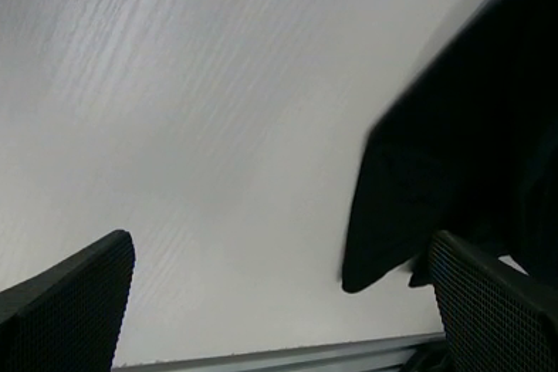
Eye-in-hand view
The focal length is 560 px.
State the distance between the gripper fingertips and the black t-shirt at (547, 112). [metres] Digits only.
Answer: 0.167
